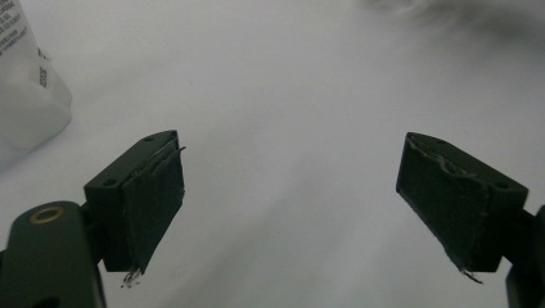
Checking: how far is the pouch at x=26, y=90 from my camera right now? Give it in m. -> 0.159 m
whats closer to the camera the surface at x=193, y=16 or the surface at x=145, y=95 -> the surface at x=145, y=95
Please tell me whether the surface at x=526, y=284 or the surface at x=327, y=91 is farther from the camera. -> the surface at x=327, y=91
